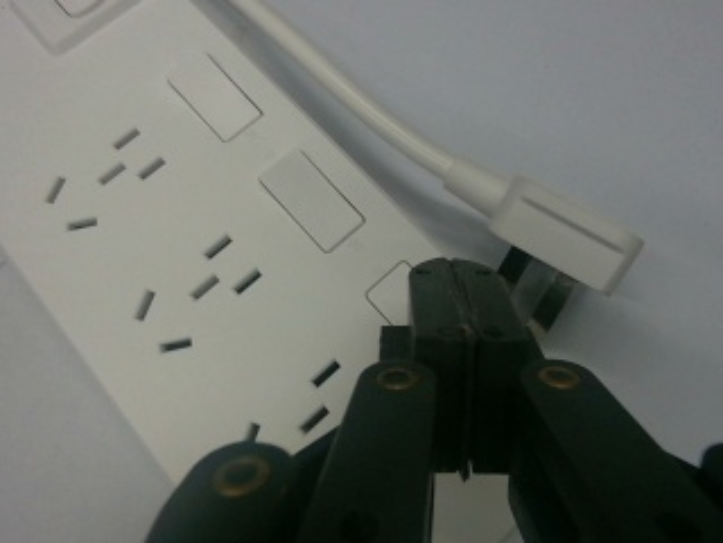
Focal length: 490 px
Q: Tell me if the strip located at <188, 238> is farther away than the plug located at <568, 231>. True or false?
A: true
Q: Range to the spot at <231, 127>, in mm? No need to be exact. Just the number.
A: 142
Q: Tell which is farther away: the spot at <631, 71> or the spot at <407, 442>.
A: spot at <631, 71>
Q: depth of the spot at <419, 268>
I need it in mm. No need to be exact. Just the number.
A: 95
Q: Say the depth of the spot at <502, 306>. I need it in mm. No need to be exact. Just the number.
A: 83
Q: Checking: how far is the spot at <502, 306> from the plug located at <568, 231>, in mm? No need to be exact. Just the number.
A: 42
